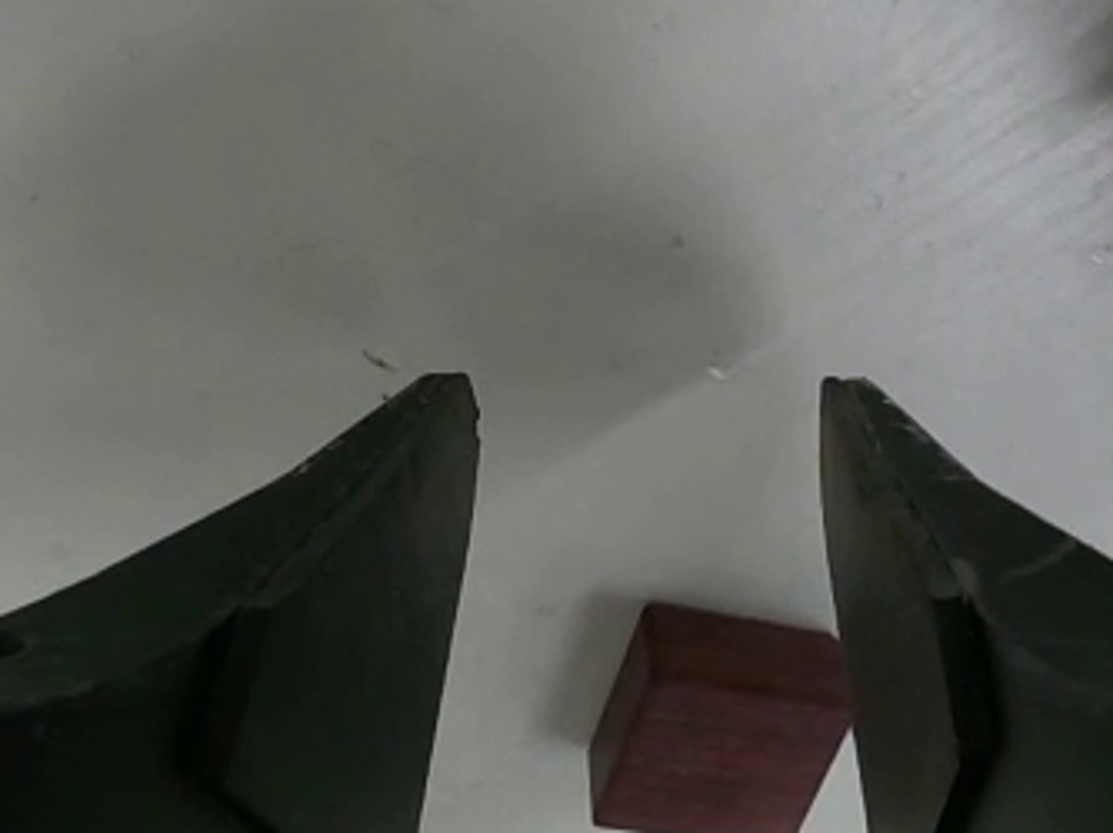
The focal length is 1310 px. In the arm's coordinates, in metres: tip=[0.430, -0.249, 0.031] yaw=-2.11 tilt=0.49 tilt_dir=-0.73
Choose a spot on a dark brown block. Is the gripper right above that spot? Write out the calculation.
Dark brown block: at (728, 711)
Going straight down, the gripper lands at: (630, 350)
Gap right in the image ≈ 0.010 m
Gap up in the image ≈ -0.049 m
Image right, in the arm's axes = (cos(yaw), sin(yaw)) = (cos(-2.11), sin(-2.11)) = (-0.513, -0.858)
Image up, in the arm's axes = (-sin(yaw), cos(yaw)) = (0.858, -0.513)
Move = gap right * image right + gap up * image up = 0.010 * (-0.513, -0.858) + (-0.049) * (0.858, -0.513) = (-0.047, 0.017) m
Target = tip + move = (0.430, -0.249) + (-0.047, 0.017) = (0.383, -0.232) m
Distance to move = sqrt((-0.047)^2 + 0.017^2) = 0.050 m
Lined up (within 0.02 m)? 0.050 >= 0.02, so no
